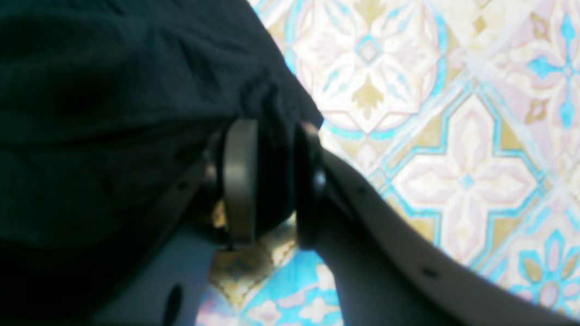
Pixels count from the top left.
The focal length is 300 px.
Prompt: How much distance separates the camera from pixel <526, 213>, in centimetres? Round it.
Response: 18 centimetres

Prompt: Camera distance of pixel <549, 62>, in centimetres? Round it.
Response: 18 centimetres

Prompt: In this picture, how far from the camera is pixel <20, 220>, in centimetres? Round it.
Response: 10 centimetres

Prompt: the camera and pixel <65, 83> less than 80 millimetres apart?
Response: no

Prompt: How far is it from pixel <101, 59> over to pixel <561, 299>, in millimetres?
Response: 273 millimetres

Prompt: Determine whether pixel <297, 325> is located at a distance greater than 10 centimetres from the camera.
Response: yes

